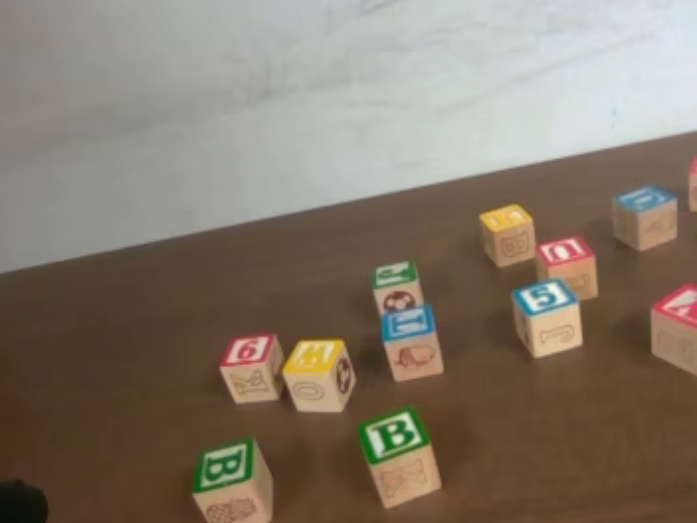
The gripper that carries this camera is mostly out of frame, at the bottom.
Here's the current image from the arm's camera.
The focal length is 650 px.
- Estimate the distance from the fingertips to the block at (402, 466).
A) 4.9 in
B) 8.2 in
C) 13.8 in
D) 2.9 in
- B
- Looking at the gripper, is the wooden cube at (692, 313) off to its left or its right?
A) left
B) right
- B
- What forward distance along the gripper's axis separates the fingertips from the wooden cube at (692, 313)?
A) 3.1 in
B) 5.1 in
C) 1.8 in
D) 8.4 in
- D
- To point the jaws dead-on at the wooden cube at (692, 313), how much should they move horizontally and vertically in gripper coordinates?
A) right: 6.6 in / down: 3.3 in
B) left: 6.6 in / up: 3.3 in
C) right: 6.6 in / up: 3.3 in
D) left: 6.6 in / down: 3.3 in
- A
